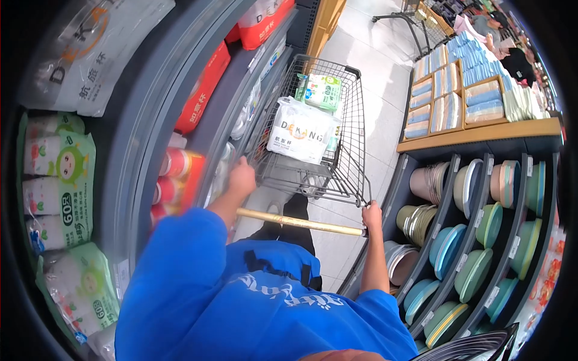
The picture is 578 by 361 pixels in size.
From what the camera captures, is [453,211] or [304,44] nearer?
[304,44]

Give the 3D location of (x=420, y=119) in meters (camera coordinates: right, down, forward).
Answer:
(1.235, -0.635, 1.308)

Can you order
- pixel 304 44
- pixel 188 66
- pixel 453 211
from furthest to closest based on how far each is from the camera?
pixel 453 211 > pixel 304 44 > pixel 188 66

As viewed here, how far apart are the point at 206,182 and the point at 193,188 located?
4.6 cm

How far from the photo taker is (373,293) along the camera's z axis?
0.388 metres

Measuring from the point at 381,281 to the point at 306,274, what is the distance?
0.250m

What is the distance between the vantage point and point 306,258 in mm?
689

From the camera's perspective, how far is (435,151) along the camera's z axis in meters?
1.113

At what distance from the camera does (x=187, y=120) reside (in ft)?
1.427

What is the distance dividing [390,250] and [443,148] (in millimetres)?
967

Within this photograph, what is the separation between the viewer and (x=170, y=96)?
20.8cm

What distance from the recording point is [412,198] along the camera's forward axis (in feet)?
5.134

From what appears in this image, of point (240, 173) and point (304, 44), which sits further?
point (304, 44)

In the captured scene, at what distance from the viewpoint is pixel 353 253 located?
1.709 meters

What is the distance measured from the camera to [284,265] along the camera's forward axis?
1.739ft

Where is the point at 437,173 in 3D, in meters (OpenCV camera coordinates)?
(1.174, -0.106, 1.103)

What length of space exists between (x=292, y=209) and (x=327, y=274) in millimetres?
947

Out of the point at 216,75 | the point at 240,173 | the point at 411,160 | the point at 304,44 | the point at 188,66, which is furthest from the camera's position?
the point at 411,160

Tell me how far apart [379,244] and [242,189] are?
47.2 centimetres

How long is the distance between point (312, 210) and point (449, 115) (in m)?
1.441

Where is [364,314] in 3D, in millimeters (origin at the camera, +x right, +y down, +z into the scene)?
(154, 253, 280)

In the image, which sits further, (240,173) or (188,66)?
(240,173)

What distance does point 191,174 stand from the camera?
0.484 metres
